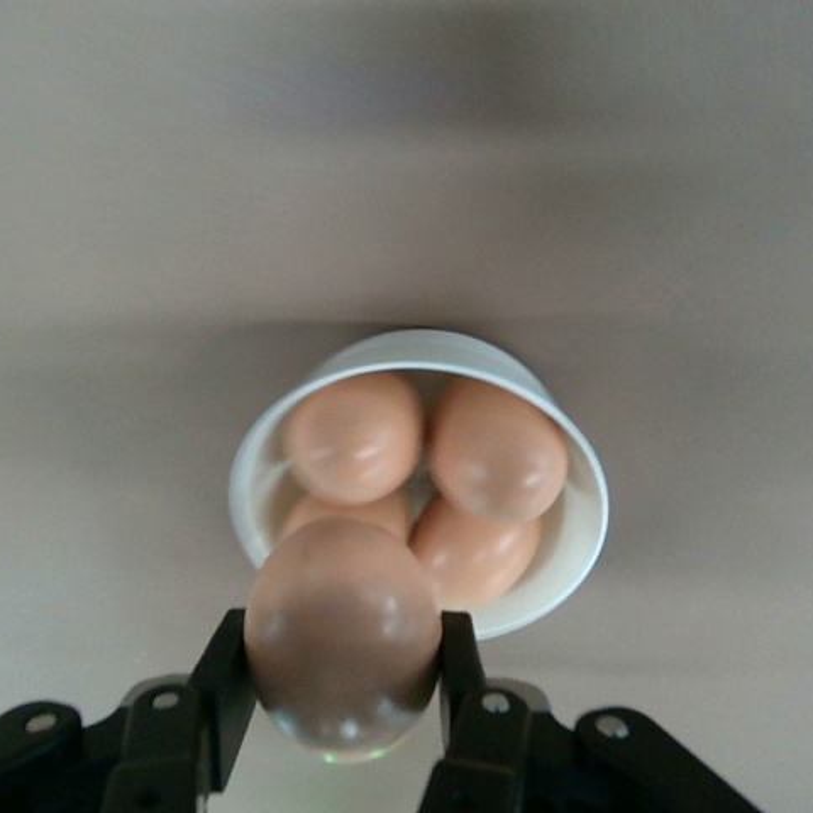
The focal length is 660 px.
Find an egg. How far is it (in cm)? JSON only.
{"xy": [341, 617], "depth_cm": 13.7}
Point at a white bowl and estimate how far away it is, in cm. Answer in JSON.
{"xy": [431, 356], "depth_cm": 19.3}
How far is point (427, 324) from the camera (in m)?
0.23
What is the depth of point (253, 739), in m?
0.38
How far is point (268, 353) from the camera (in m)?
0.24
